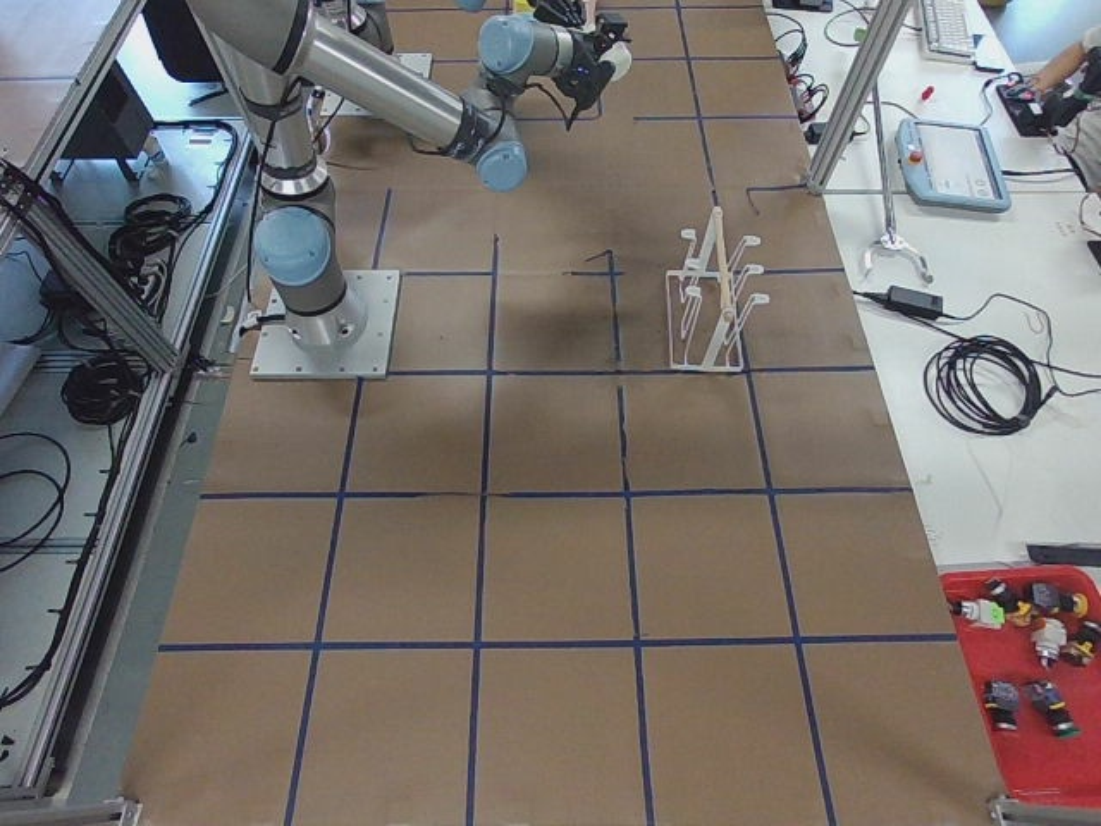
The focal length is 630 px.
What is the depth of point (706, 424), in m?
1.124
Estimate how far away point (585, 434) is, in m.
1.116
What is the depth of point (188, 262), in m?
2.180
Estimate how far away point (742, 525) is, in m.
1.031
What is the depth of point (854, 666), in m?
0.922
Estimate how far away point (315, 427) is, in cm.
112.6
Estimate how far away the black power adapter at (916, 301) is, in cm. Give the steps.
Actual size ≈ 11.3 cm
Endpoints: (888, 295), (944, 307)
Size in the image = √((944 - 888)² + (307 - 295)²) = 57 px
Depth = focal length · actual size / size in the image = 630 · 11.3 / 57 = 124.9 cm
